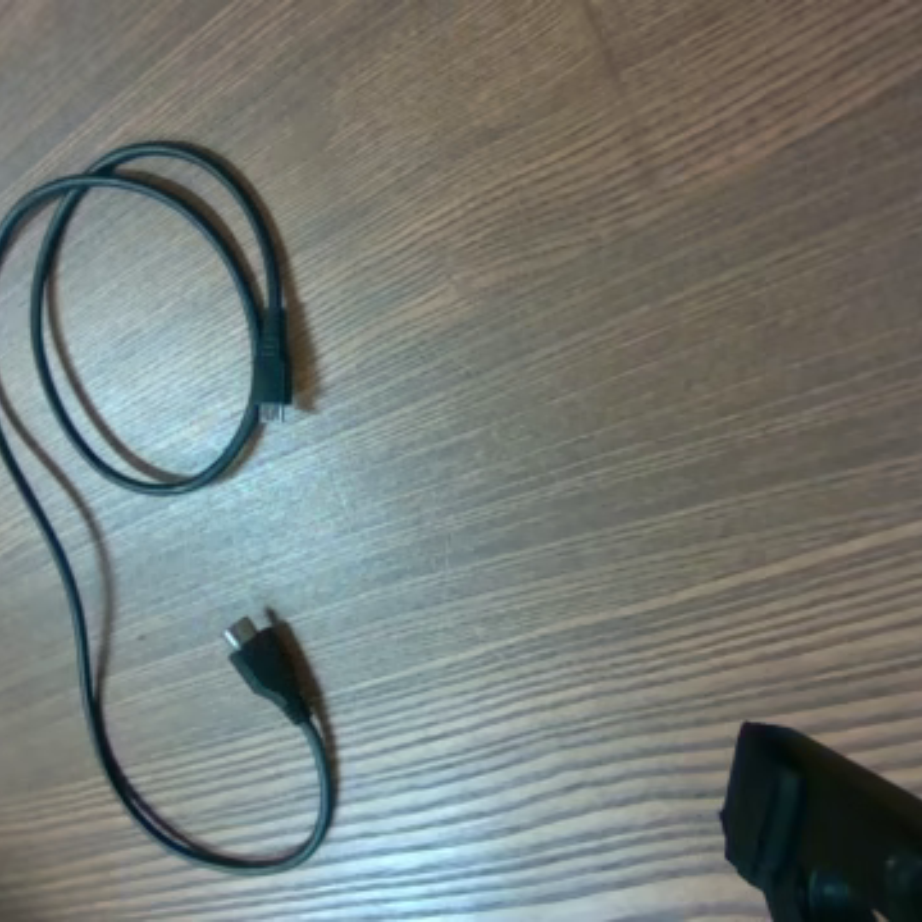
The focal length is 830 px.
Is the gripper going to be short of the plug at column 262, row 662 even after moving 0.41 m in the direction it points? no
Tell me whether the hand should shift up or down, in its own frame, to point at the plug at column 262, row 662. Go down.
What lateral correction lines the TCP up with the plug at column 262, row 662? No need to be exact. About 0.04 m left.
